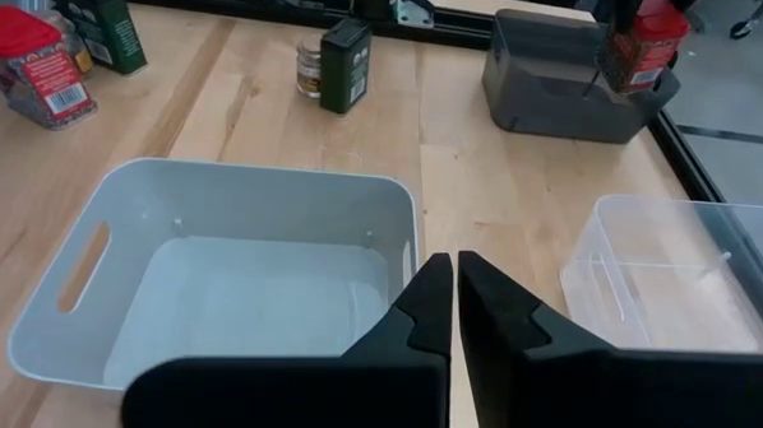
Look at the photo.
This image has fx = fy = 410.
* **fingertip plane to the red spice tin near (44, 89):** 25.6cm
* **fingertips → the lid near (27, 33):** 41.2cm
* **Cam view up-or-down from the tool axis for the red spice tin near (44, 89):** up
